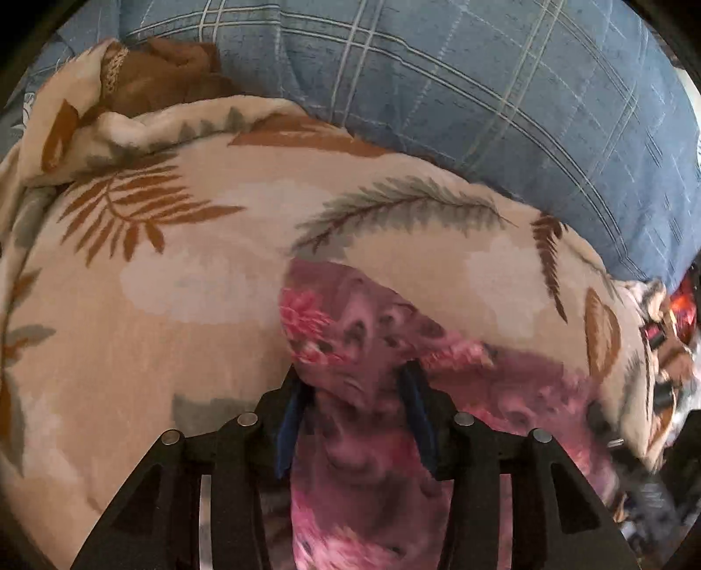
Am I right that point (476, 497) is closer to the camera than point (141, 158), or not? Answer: Yes
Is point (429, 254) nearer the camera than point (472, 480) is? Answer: No
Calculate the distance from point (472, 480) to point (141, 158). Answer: 26.2cm
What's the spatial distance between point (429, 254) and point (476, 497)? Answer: 15.4cm
